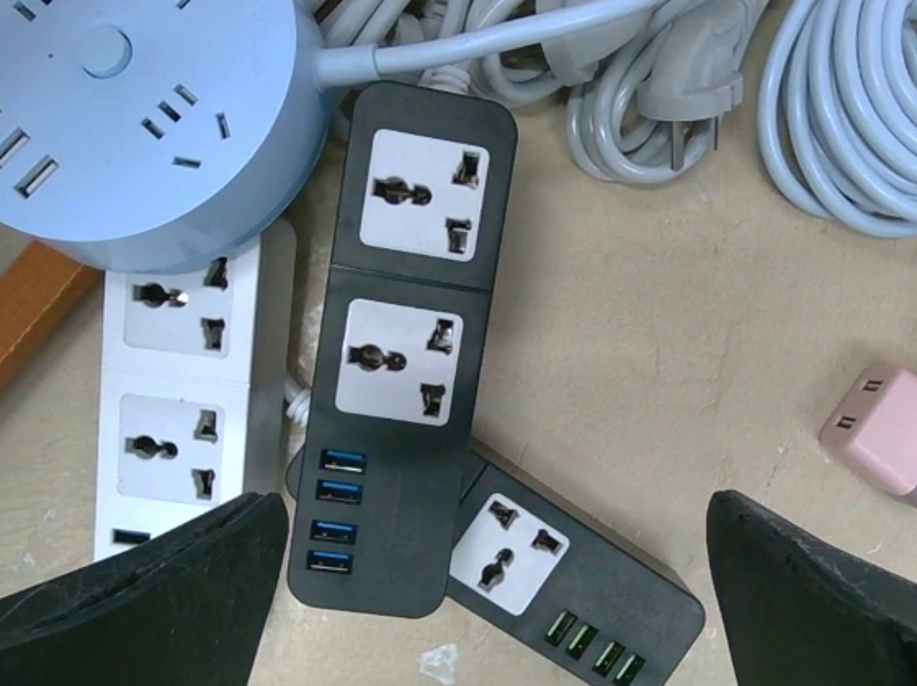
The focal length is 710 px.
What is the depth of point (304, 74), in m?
0.19
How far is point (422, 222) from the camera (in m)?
0.21
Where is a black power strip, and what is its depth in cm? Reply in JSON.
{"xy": [430, 152], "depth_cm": 20.5}
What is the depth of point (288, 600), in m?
0.27
